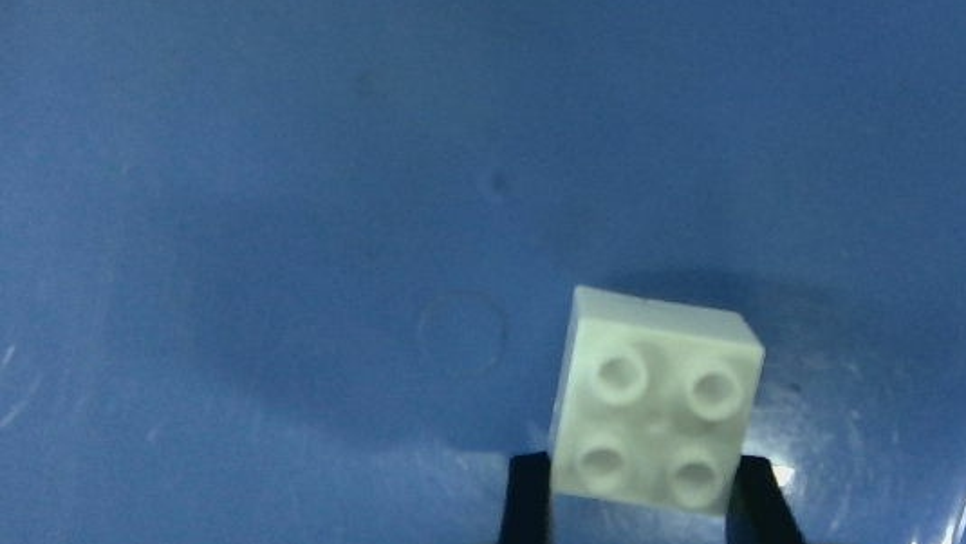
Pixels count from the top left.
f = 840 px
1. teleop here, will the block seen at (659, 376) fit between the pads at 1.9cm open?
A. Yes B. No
B
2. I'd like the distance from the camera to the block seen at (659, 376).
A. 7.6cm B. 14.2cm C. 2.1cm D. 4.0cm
B
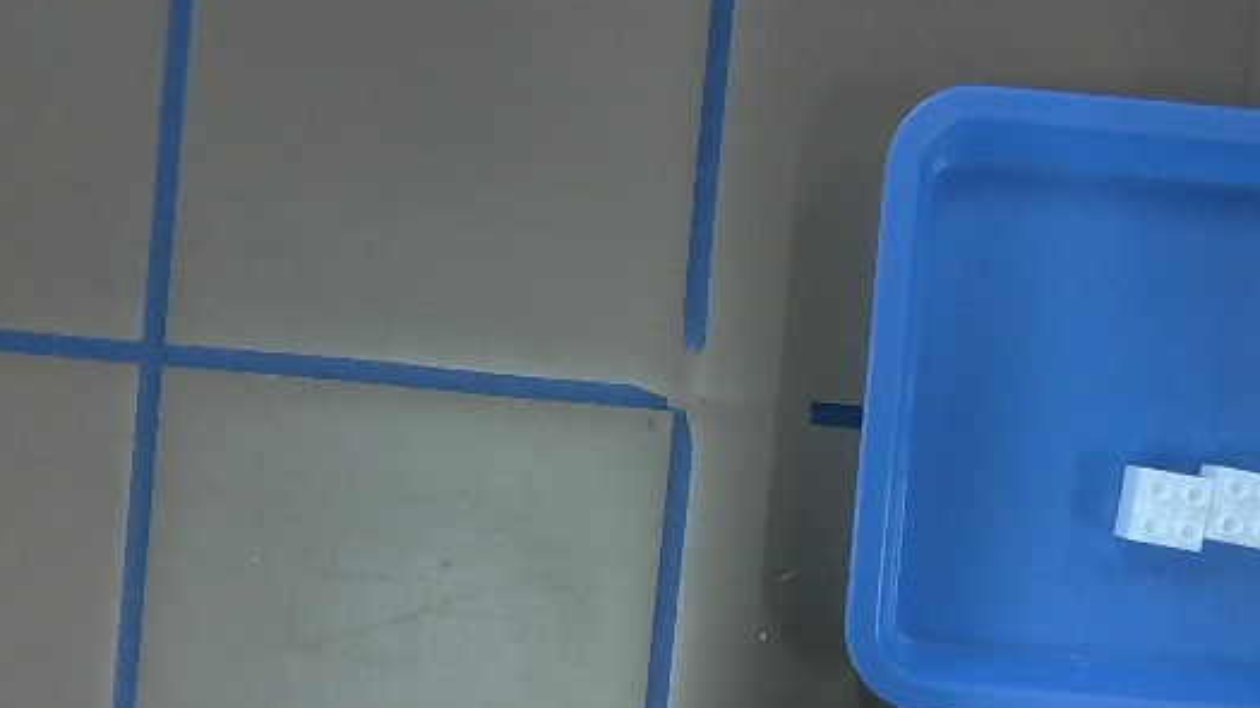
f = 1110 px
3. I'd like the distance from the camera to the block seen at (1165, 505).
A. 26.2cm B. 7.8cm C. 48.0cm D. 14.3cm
C
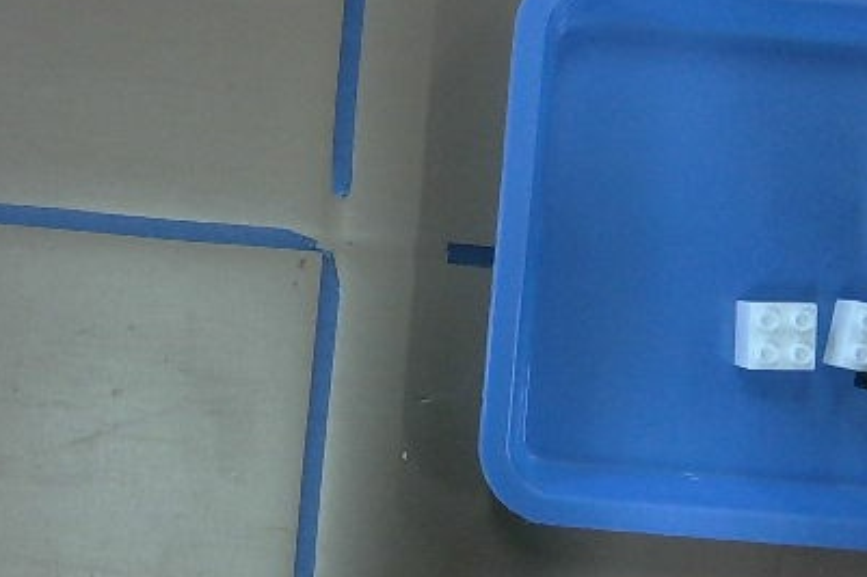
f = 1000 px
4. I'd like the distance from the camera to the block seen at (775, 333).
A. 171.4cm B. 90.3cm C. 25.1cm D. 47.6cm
D
